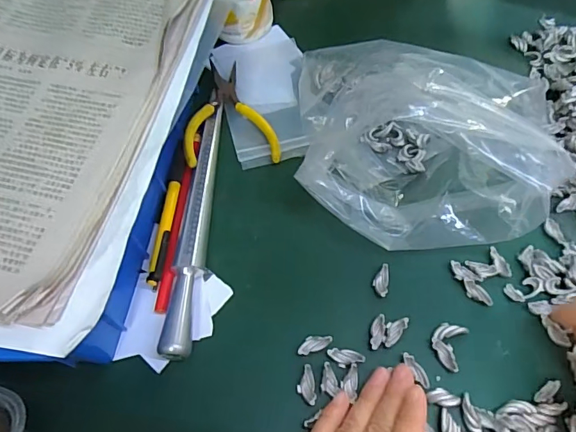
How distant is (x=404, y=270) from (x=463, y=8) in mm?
312

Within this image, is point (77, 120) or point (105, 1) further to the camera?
point (105, 1)

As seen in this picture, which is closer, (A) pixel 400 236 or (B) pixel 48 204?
(B) pixel 48 204

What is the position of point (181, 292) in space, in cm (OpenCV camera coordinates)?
(-7.4, 5.4, 32.1)

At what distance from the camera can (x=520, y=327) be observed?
1.044 ft

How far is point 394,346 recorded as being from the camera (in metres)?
0.313

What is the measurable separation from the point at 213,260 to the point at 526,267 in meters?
0.231

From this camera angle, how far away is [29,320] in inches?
8.91

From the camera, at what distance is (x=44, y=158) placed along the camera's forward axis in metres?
0.274

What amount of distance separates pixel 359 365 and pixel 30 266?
0.207 m

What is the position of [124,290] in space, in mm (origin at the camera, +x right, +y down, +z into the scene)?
(-115, 53, 324)

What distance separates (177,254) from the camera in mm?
334

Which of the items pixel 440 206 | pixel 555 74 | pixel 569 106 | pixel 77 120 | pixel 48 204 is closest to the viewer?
pixel 48 204

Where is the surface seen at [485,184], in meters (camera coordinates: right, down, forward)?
(0.140, -0.022, 0.326)

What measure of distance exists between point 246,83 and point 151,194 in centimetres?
15.0

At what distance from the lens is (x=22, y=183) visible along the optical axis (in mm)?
265

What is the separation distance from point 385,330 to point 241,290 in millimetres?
106

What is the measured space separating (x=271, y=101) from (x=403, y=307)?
0.221m

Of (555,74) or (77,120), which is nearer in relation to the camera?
(77,120)

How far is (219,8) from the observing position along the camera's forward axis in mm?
358

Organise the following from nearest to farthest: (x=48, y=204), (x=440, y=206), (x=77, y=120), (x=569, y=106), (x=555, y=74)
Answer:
(x=48, y=204)
(x=77, y=120)
(x=440, y=206)
(x=569, y=106)
(x=555, y=74)

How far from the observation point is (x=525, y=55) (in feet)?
1.458

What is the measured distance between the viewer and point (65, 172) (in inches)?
10.59
